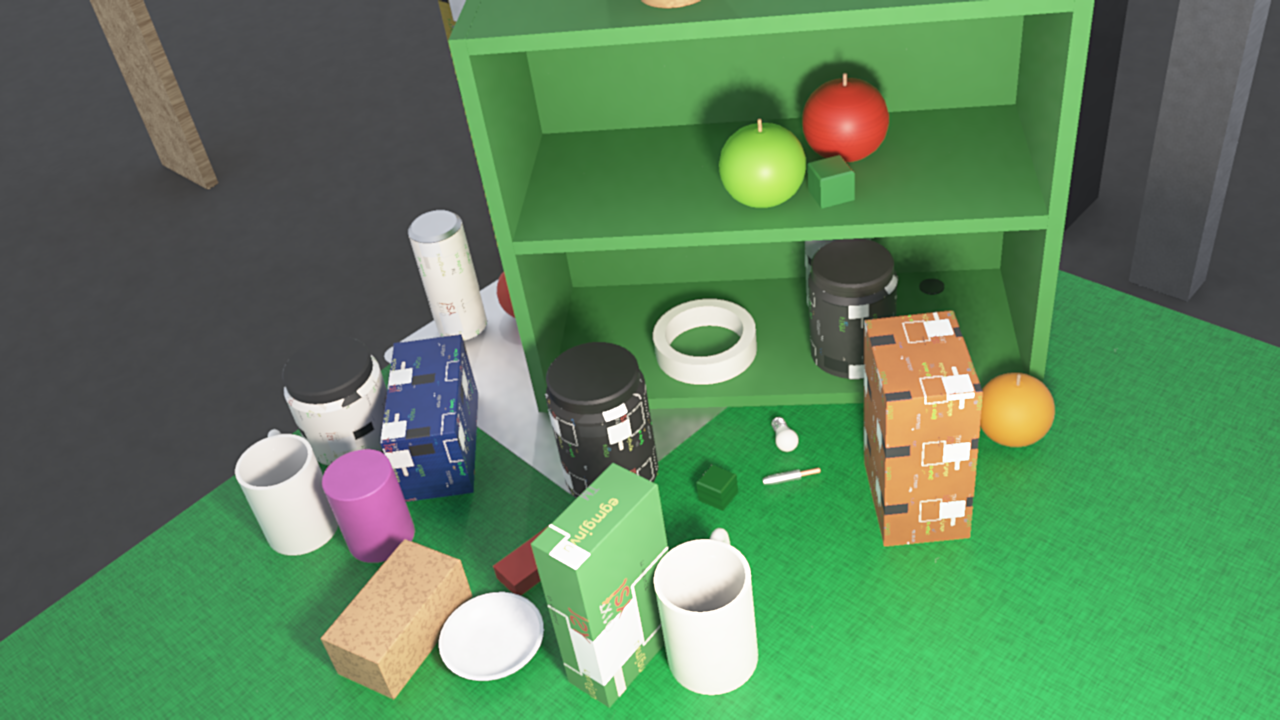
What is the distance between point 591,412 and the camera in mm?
978

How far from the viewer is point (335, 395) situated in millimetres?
1075

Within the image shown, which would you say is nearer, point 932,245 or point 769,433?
point 769,433

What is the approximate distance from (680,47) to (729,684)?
55.8cm

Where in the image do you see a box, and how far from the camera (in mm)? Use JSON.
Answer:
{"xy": [605, 581], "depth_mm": 831}

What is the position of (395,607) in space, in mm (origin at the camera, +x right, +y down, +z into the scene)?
(-190, 193, 936)

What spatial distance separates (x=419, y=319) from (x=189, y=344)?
1.824 ft

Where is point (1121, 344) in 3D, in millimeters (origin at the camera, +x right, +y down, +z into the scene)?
(453, -15, 1131)

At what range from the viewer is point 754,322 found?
1.20 m

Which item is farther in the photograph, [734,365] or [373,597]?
[734,365]

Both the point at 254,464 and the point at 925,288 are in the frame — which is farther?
the point at 925,288

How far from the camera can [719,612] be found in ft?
2.75

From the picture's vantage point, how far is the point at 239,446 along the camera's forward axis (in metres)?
2.56

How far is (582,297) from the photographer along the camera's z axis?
126.3cm

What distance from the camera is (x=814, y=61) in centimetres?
108.3

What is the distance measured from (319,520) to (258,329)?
6.348 ft

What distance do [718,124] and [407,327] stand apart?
1.79 meters

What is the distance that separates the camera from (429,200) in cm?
320.6
